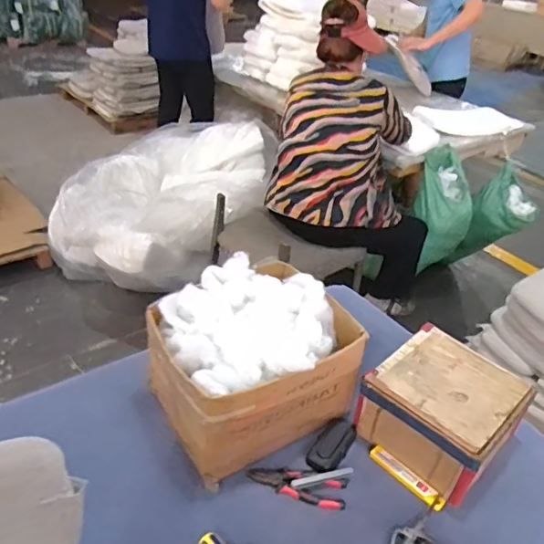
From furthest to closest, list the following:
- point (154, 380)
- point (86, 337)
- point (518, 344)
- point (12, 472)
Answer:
point (86, 337) > point (518, 344) > point (154, 380) > point (12, 472)

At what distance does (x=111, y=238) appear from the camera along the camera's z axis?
6.969 feet

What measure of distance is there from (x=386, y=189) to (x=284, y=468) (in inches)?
54.44

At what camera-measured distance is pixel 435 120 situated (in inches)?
94.91

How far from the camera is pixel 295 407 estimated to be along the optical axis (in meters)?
0.82

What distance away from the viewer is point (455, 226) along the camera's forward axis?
222.2 centimetres

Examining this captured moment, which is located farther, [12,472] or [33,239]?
[33,239]

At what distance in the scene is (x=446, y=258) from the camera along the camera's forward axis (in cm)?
248.1

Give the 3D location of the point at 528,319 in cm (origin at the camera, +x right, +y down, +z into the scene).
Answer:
(82.7, 15.1, 166.2)

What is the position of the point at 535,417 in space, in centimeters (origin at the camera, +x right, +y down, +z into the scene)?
(86.2, 47.7, 169.2)

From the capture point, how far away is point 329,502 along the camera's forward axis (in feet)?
2.62

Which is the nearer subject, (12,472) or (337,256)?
(12,472)

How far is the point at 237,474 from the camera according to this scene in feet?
2.71

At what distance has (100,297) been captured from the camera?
2.51 metres

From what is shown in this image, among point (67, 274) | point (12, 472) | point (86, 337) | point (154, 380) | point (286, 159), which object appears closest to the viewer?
point (12, 472)

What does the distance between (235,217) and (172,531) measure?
1.50m

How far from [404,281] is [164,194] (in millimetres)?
1144

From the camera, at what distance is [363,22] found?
71.10 inches

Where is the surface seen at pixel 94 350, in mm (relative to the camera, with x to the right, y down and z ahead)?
(-750, 333, 2182)

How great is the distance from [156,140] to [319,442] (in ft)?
7.28

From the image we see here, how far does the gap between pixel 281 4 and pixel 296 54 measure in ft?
0.77

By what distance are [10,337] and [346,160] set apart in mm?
1541

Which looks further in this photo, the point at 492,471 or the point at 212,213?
the point at 212,213
